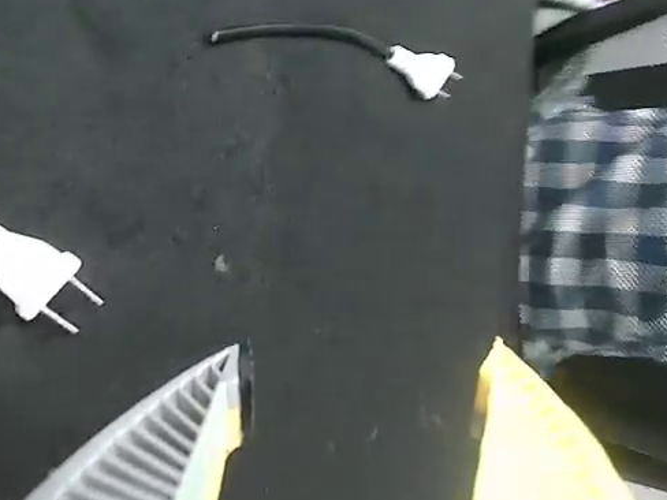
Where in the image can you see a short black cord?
[300,30]

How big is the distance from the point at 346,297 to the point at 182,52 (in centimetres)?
13.7

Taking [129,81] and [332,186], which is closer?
[129,81]

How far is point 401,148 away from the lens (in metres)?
0.332

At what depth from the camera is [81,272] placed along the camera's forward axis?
0.196m

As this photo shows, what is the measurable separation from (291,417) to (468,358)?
15.8cm

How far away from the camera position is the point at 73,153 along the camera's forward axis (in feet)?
0.631

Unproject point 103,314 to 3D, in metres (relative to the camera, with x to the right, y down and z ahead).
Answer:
(-0.077, 0.022, 0.202)

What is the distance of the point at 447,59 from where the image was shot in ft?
1.174

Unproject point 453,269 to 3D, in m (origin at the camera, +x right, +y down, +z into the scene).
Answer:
(0.071, 0.012, 0.377)

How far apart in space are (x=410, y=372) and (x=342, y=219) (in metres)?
0.103

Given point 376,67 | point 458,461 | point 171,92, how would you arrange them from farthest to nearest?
point 458,461
point 376,67
point 171,92

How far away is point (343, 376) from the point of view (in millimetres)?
301

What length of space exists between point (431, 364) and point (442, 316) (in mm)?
29

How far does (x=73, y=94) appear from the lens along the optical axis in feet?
0.628

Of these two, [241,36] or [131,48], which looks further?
[241,36]

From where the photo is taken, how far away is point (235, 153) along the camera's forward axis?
0.800ft

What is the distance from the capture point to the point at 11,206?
0.178m
